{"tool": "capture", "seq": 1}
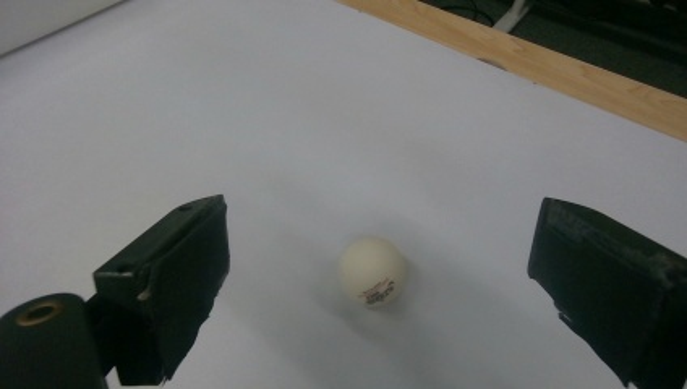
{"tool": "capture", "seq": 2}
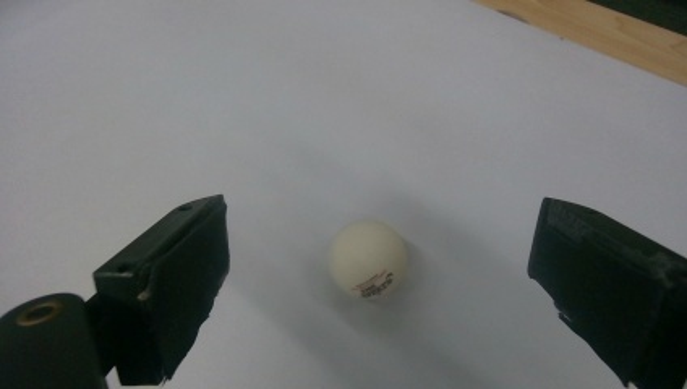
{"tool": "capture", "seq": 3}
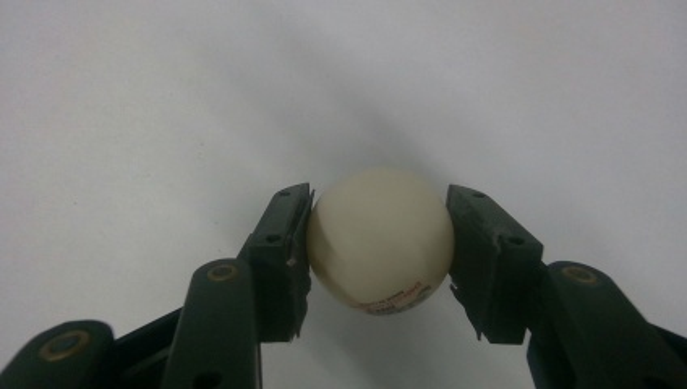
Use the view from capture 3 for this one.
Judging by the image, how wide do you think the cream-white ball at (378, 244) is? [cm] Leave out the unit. 3.1
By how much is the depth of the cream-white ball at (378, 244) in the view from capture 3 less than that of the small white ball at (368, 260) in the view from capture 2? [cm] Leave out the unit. 9.5
